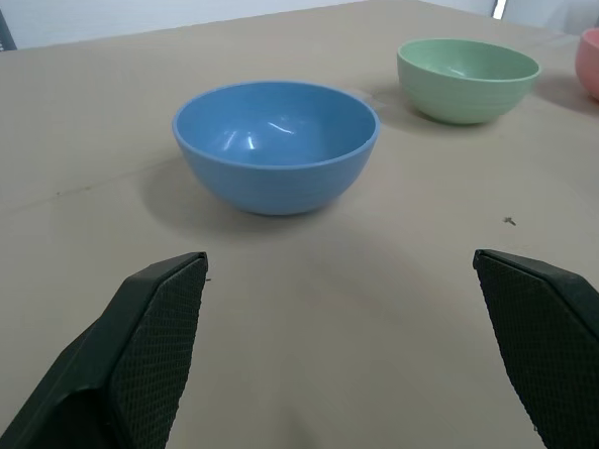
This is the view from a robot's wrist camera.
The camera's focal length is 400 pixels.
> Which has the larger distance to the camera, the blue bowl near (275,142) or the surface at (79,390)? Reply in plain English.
The blue bowl near (275,142), I'd say.
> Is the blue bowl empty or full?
The blue bowl is empty.
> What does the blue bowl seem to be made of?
Glossy, hard plastic
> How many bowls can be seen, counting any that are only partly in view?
There are three bowls in view.
